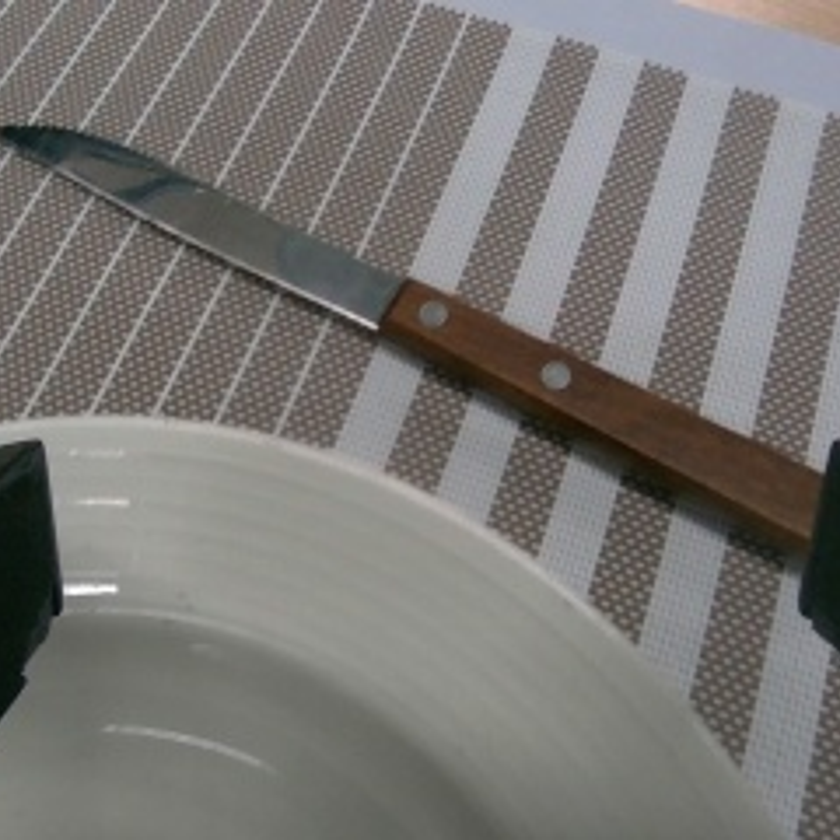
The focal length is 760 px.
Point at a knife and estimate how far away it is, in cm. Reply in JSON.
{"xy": [715, 463], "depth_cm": 14.2}
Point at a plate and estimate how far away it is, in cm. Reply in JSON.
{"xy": [316, 673], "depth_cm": 11.5}
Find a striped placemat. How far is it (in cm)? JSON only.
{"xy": [806, 271], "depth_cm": 16.8}
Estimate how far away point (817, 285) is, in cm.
16.7
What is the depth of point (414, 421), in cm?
15.7
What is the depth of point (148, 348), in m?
0.164
